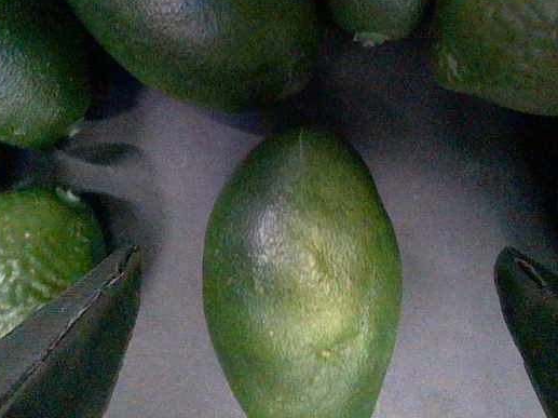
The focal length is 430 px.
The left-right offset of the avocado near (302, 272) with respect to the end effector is 3 mm left.
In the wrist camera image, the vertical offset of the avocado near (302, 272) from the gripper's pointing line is 5 mm down.
